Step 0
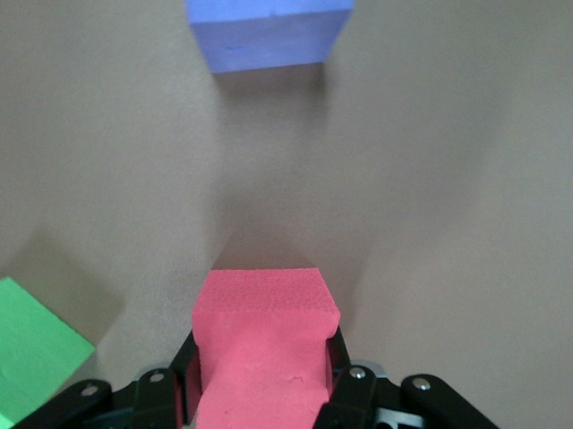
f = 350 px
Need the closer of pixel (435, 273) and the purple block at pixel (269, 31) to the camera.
purple block at pixel (269, 31)
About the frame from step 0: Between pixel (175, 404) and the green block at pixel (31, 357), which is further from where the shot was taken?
green block at pixel (31, 357)
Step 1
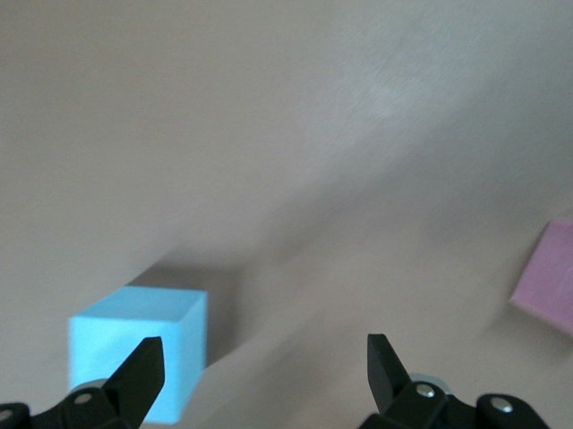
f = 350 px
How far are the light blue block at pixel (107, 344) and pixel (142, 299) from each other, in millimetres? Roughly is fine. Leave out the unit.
38
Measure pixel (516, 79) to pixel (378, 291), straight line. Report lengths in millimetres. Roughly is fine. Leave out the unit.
173
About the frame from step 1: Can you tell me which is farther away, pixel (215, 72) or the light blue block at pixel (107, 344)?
pixel (215, 72)
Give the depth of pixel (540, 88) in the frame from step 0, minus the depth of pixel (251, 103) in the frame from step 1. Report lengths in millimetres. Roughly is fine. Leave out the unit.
-47
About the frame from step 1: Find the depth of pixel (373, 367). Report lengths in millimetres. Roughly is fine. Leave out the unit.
137
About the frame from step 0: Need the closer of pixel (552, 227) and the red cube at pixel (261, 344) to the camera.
red cube at pixel (261, 344)
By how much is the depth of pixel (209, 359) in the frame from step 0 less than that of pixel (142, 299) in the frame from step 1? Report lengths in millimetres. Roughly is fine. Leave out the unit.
89
